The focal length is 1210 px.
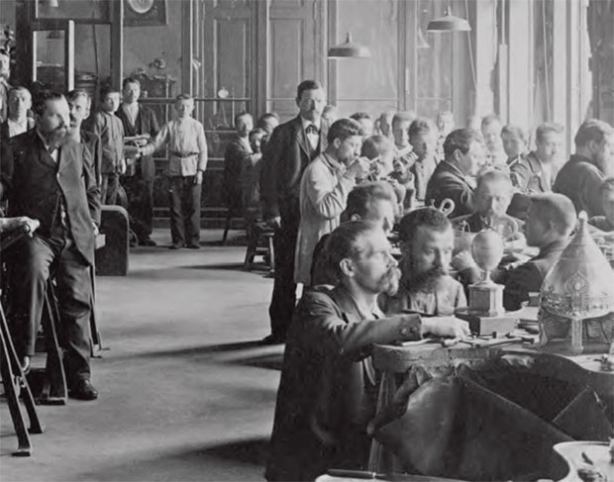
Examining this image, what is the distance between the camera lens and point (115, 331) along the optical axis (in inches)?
306

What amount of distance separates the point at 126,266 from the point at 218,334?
9.86ft

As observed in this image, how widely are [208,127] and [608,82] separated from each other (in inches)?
329

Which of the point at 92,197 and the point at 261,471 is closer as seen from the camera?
the point at 261,471

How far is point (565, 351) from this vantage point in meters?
3.02

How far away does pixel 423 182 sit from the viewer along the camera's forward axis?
27.4ft

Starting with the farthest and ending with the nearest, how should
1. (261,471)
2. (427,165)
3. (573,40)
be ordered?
(573,40), (427,165), (261,471)

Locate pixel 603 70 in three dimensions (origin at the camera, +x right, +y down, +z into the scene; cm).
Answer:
(178, -102, 724)

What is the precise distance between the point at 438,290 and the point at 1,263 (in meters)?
2.64

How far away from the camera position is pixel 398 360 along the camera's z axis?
3078mm

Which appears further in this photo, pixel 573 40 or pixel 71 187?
pixel 573 40

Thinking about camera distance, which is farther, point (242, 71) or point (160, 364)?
point (242, 71)

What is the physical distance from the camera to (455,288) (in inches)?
159

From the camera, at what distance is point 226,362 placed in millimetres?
6727

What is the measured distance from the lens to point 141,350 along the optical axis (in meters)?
7.09

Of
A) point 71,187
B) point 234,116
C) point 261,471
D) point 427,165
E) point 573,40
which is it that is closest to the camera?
point 261,471

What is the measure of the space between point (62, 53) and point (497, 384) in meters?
14.8

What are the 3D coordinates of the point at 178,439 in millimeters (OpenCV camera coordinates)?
(-538, 835, 5070)

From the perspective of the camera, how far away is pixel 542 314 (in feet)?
10.2

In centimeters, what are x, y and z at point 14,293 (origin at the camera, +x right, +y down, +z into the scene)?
(-134, 24, 555)

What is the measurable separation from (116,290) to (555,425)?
23.1 feet

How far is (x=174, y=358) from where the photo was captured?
22.5 feet

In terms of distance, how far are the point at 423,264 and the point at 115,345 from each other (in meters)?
3.58
